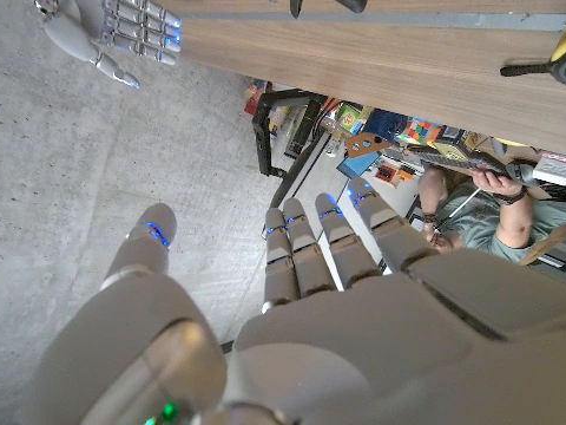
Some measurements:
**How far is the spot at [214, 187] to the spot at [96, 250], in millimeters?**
570mm.

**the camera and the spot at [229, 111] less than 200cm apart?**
Yes.

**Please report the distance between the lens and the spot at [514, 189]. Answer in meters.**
0.887m.

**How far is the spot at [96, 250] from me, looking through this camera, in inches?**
36.2in.

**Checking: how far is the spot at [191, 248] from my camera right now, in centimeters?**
132.5cm.

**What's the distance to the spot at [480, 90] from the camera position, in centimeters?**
36.2cm.

